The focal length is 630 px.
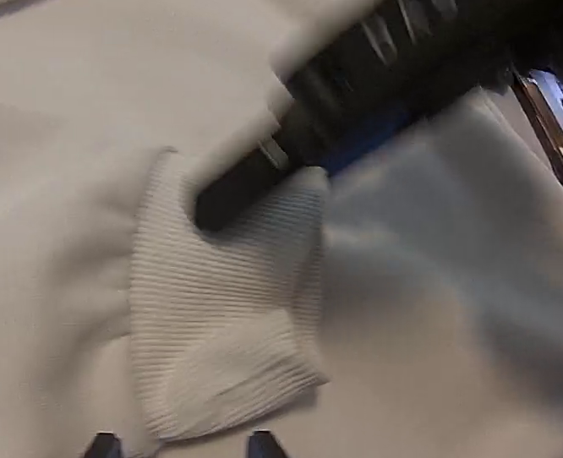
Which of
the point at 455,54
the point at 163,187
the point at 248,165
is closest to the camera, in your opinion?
the point at 455,54

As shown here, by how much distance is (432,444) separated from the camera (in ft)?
0.736

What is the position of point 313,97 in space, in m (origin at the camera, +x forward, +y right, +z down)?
(0.164, 0.009, -0.034)

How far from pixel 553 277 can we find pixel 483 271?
4.8 centimetres

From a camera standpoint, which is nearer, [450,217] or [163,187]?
[163,187]

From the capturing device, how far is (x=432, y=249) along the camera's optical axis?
27.0 centimetres

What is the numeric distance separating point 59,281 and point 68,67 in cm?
10.4

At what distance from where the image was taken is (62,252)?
0.196m

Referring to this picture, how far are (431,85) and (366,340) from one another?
0.371ft

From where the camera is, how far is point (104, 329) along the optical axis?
196 millimetres

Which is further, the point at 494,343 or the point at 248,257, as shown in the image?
the point at 494,343

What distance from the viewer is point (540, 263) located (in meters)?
0.296

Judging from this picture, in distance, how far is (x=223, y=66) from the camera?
282 millimetres

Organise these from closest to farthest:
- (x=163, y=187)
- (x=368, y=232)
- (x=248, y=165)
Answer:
(x=248, y=165) < (x=163, y=187) < (x=368, y=232)

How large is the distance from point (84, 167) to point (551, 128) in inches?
11.65

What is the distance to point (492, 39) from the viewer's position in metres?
0.137

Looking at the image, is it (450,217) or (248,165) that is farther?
(450,217)

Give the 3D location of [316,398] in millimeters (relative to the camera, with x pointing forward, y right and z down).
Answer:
(216, 13, 59)

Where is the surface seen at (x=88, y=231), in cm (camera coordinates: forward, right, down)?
(20.2, -6.3, 0.0)

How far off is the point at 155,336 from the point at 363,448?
3.31 inches

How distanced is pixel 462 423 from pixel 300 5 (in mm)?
222

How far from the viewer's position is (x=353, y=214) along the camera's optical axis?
26.2cm

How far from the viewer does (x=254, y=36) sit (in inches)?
11.83
